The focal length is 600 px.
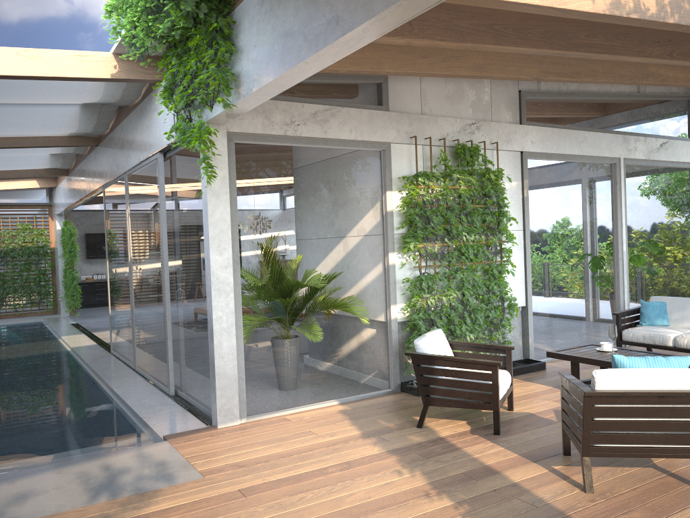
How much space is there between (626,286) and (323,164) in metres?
5.04

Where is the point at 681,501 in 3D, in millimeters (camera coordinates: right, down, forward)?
(1981, 1426, 3517)

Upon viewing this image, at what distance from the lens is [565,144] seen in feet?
25.4

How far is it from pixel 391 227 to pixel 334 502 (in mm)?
3268

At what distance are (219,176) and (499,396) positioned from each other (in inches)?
115

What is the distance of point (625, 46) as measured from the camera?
6160 mm

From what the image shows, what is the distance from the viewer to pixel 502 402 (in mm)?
4979

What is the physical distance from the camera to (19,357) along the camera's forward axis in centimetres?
1009

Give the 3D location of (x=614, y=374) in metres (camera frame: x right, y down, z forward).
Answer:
(1.63, 0.70, 3.61)

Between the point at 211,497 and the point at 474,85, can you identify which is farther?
the point at 474,85

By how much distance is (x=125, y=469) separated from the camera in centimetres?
443

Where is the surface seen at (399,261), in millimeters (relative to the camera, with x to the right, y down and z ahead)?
(589, 25, 6414)

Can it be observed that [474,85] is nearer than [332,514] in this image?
No

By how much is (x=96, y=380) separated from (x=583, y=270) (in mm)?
6708

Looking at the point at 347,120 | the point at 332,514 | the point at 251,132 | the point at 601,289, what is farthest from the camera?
the point at 601,289

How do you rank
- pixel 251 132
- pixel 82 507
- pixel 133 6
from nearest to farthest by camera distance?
pixel 82 507, pixel 133 6, pixel 251 132

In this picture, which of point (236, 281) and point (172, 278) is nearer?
point (236, 281)

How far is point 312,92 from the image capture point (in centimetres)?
590

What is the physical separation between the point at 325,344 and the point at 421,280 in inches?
48.3

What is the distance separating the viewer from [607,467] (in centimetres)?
408

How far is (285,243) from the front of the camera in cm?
574

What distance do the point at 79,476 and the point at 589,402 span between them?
3552mm

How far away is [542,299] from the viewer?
24.9 feet
